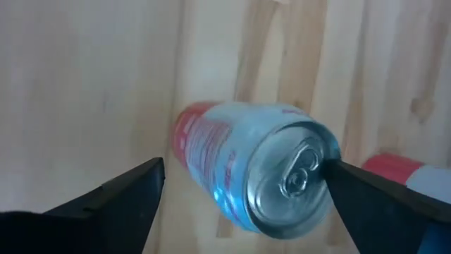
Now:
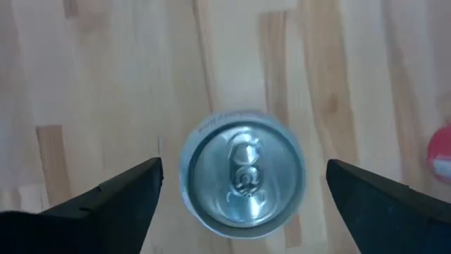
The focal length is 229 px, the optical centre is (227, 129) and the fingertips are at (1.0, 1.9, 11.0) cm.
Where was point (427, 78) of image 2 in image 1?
[377, 109]
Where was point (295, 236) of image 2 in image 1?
[227, 227]
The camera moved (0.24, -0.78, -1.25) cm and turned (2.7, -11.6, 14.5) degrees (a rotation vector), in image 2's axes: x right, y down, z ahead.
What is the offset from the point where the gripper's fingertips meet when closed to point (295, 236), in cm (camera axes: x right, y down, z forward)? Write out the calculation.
Match in image 1: (227, 227)
Lens distortion: small
Without the rotation = (227, 227) rotated by (-2.7, 11.6, -14.5) degrees = (302, 234)
Disparity in x = 302 - 295 = 7 px, too small to triangulate
Depth by eye ≈ 23.2 cm
Right of the camera = (x - centre x) × depth / focal length = (295 - 227) × 23.2 / 229 = 6.9 cm
Down from the camera = (y - centre y) × depth / focal length = (236 - 129) × 23.2 / 229 = 10.8 cm
Offset = (right, down, depth) - fingertips = (6.9, 10.8, 23.2) - (1.0, 1.9, 11.0) = (5.9, 8.9, 12.2) cm
Would closing now pinch that exact spot? no
